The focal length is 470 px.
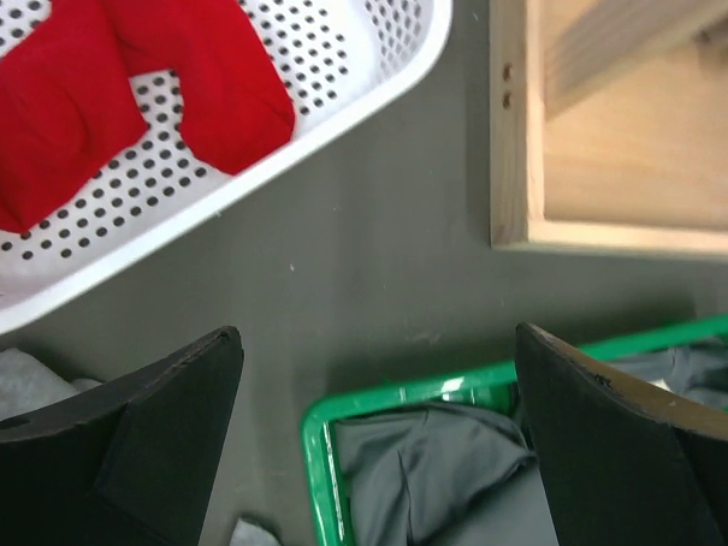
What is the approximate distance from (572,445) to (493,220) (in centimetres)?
27.1

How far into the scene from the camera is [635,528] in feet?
0.255

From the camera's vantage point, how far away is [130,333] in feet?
0.981

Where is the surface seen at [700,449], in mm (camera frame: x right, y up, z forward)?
(46, -24, 62)

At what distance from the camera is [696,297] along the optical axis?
408 millimetres

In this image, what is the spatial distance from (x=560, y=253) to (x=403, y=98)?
0.175 meters

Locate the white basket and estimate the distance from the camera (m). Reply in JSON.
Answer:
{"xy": [343, 95], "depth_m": 0.337}

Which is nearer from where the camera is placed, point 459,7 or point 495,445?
point 495,445

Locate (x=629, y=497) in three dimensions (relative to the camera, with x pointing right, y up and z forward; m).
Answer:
(0.046, -0.039, 0.080)

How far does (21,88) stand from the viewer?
0.260 meters

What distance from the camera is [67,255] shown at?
292 mm

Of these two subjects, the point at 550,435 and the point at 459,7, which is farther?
the point at 459,7

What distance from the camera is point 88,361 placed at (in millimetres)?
292

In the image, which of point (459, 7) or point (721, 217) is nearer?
point (459, 7)

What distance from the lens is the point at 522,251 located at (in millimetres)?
369

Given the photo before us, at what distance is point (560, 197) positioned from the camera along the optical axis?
0.376m

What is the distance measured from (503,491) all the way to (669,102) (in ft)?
1.183

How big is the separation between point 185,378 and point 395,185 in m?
0.263
